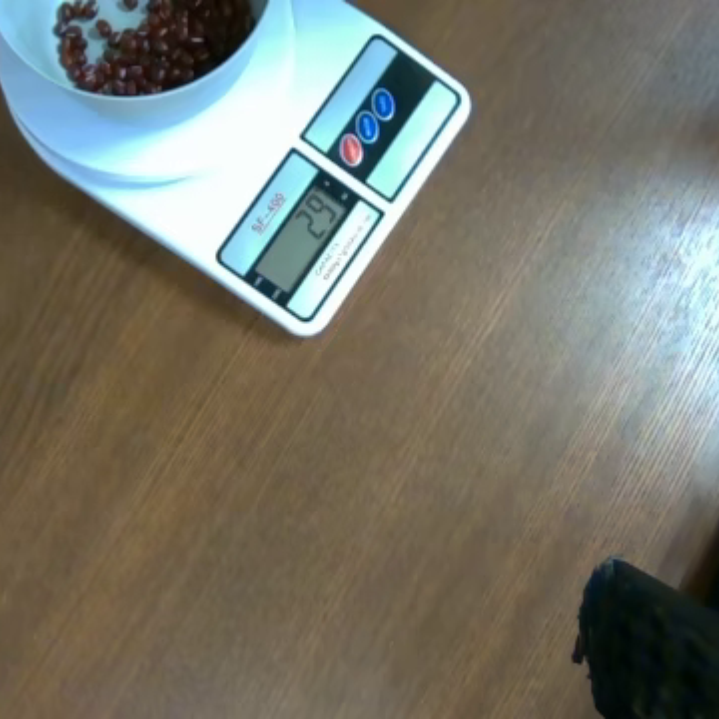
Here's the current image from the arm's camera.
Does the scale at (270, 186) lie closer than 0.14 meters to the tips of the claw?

No

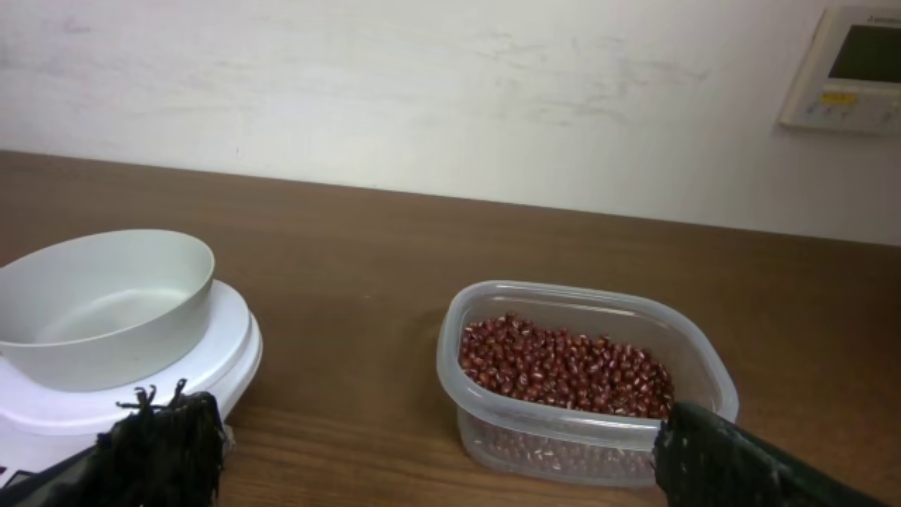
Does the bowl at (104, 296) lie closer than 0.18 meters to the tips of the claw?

No

